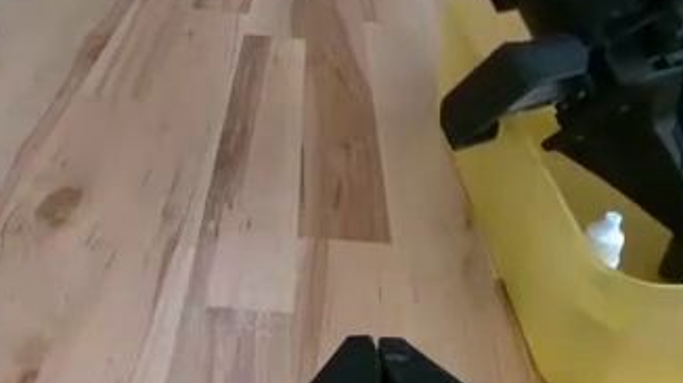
Input: What's the distance to pixel (x=656, y=105) from the camera position (inches)? Tell me briefly.
Output: The distance between the lens and pixel (x=656, y=105) is 10.7 inches.
Input: distance from camera to the yellow tray @ (x=556, y=321) (inches)? Tell me briefly.
Output: The yellow tray @ (x=556, y=321) sits 9.5 inches from the camera.
Input: hey which is further back, pixel (x=476, y=314) or pixel (x=627, y=314)
Tell me briefly.
Output: Between pixel (x=476, y=314) and pixel (x=627, y=314), the one lying at greater depth is pixel (x=476, y=314).
Input: Which has the larger distance to the camera, pixel (x=99, y=68) or pixel (x=430, y=241)? Tell me briefly.
Output: Between pixel (x=99, y=68) and pixel (x=430, y=241), the object deeper in the scene is pixel (x=99, y=68).
